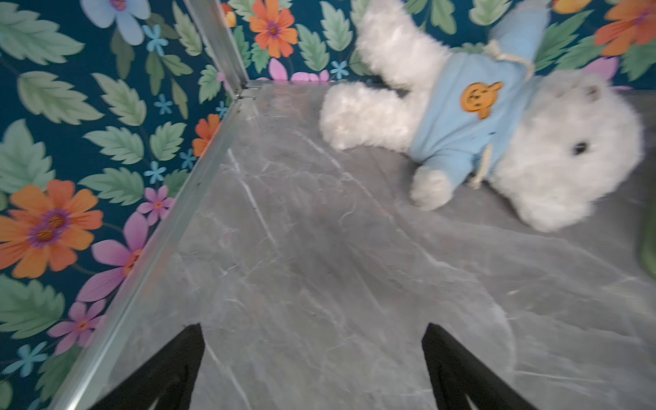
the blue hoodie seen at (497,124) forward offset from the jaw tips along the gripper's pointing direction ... 171 mm
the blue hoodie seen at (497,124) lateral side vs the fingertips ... Right
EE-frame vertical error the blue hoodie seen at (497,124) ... 54 mm up
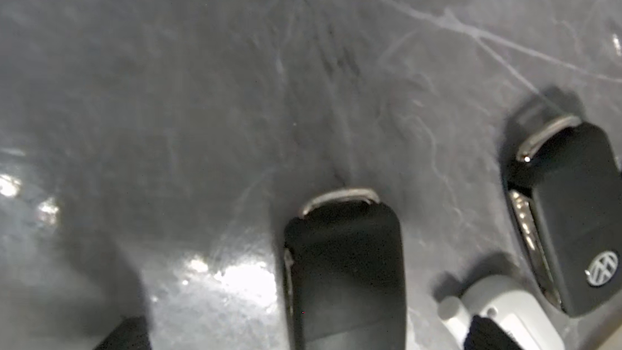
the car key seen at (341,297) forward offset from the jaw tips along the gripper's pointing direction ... 7 mm
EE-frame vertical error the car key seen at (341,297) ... 5 mm up
